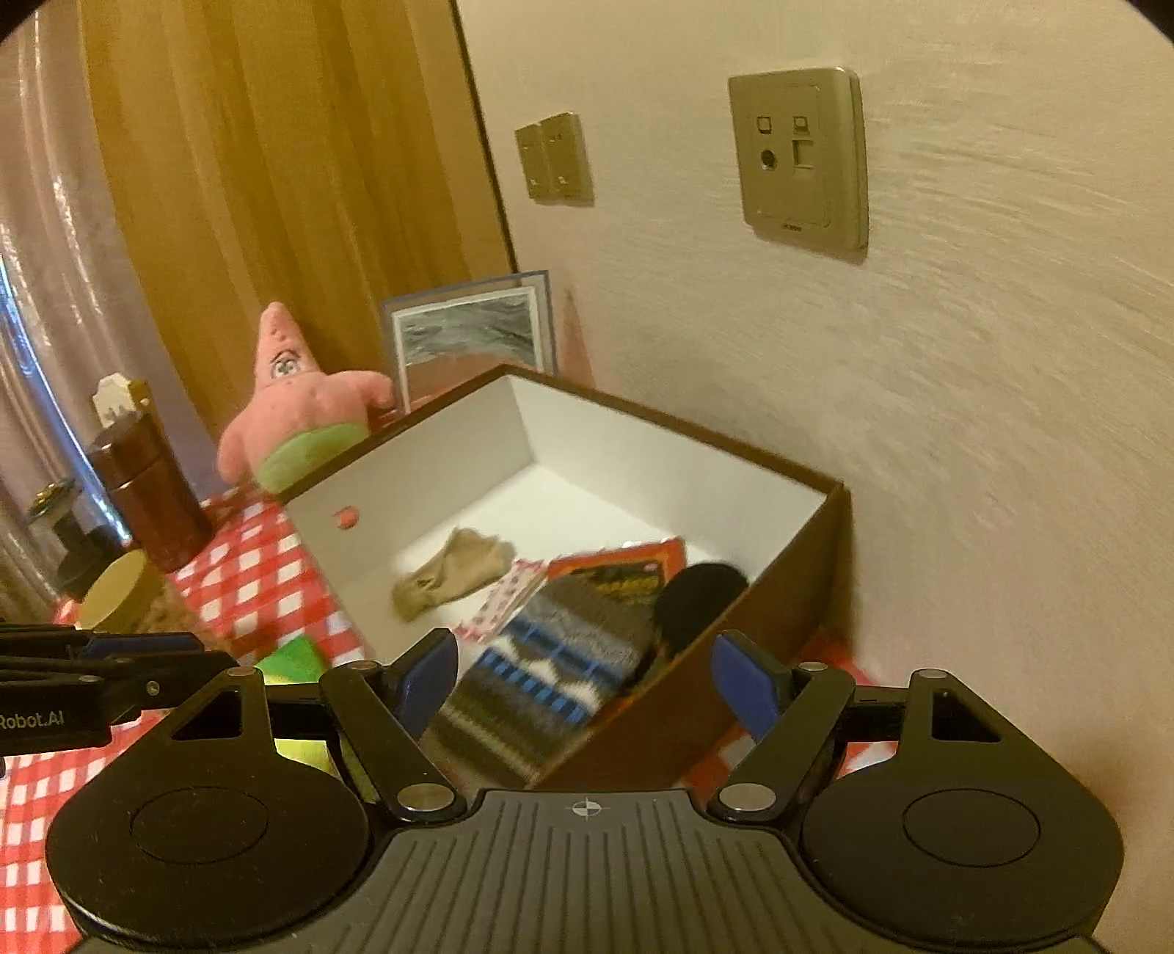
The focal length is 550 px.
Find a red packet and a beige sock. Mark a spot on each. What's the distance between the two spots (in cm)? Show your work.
Red packet: at (624, 569), depth ≈ 42.7 cm
Beige sock: at (447, 573), depth ≈ 44.0 cm
Gap in the image plane ≈ 14.4 cm
Depth gap = 44.0 − 42.7 = 1.3 cm
Straight-line distance = √(gap in the image plane² + depth gap²) = √(14.4² + 1.3²) = 14.5 cm
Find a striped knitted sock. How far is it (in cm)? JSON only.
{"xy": [543, 674], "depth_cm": 33.7}
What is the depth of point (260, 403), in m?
0.566
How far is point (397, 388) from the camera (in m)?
0.647
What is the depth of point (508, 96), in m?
0.488
